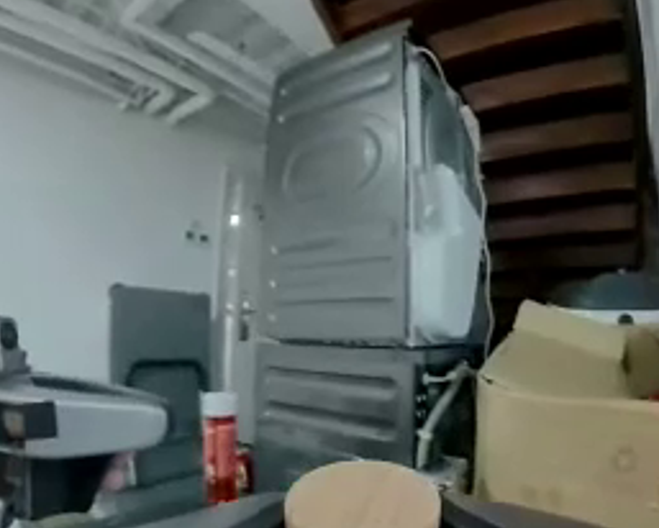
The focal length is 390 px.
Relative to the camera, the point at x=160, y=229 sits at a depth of 7.8 feet.
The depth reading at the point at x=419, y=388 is 2.6 feet.
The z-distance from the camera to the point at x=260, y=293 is 3.6 feet.
